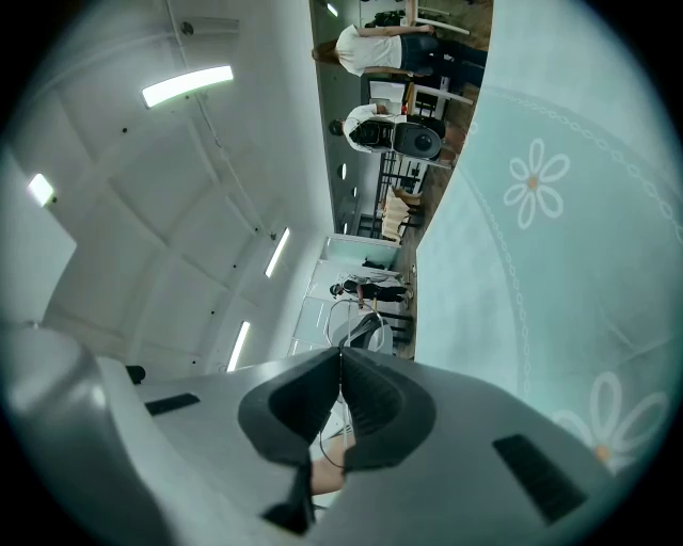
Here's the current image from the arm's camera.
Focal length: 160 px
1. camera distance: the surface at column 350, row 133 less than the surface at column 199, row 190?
yes
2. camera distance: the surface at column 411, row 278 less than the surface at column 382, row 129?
no
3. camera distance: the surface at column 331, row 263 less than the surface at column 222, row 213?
no
